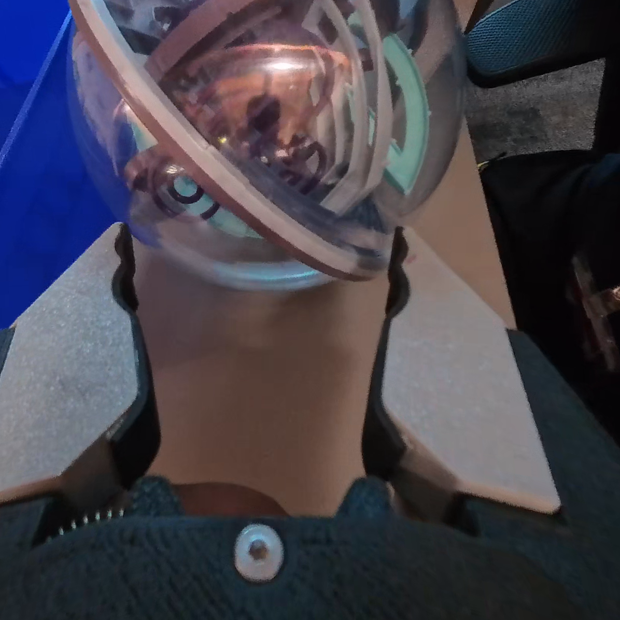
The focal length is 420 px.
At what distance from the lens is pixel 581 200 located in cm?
37.1

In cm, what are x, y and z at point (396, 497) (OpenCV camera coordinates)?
(1.4, 3.1, 7.9)

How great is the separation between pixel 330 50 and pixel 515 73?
0.31m

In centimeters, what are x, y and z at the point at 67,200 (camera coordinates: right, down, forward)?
(-13.3, -6.0, 20.8)

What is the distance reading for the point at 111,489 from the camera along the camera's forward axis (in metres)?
0.07

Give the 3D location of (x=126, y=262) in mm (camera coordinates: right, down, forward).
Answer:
(-50, -13, 106)

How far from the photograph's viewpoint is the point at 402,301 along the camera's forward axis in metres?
0.10

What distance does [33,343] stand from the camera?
79mm

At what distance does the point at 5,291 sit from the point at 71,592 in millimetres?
170

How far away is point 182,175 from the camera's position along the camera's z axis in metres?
0.11

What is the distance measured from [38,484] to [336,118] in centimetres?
11.2

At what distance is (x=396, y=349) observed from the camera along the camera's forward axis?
87mm

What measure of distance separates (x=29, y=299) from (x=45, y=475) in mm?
162

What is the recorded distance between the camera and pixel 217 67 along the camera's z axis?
112mm

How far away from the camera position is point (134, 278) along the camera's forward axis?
0.25 metres

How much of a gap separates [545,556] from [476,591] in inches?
0.53

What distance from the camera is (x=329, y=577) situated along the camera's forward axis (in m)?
0.05
